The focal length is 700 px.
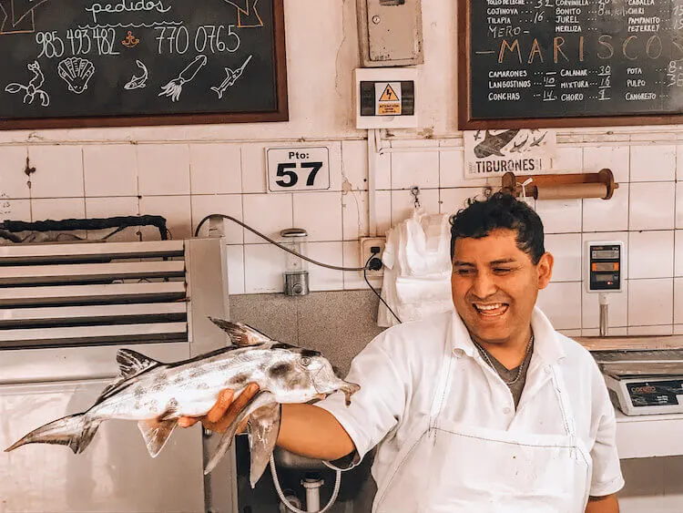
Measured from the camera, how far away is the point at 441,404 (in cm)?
169

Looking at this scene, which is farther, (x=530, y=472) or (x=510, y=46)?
(x=510, y=46)

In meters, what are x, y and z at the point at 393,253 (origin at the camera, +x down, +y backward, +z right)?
(-0.01, -2.86, 0.21)

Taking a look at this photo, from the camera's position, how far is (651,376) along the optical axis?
2502 millimetres

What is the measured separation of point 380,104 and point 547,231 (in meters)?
0.93

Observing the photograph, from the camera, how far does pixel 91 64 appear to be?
283 centimetres

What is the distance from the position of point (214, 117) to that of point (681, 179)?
6.75 feet

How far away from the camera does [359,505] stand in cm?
300

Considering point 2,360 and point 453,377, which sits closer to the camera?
point 453,377

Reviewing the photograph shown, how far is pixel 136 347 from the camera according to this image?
7.08 feet

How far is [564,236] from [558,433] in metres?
1.54

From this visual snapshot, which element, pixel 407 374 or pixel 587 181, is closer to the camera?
pixel 407 374

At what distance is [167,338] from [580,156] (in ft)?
6.36

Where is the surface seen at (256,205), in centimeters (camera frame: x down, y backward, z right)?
(-21, -294, -36)

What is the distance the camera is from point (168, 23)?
284 centimetres

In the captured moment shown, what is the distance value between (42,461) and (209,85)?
156cm

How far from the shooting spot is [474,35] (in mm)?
2973

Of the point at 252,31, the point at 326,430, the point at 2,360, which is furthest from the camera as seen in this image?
the point at 252,31

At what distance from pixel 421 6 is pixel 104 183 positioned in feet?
4.89

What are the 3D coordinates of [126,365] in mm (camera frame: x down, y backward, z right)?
(210, -1350, -414)

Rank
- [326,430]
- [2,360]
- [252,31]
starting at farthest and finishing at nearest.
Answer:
[252,31]
[2,360]
[326,430]

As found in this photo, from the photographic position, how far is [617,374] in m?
2.51

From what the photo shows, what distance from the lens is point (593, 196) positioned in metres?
2.94
